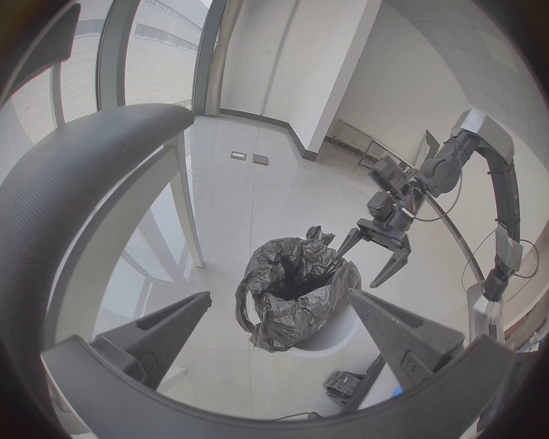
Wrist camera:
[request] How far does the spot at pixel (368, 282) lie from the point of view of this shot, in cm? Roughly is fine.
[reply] I'd say 64cm.
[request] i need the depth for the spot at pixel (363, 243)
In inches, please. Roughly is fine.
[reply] Close to 32in.
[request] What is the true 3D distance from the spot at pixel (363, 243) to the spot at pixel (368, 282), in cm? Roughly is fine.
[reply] Estimated: 25cm.
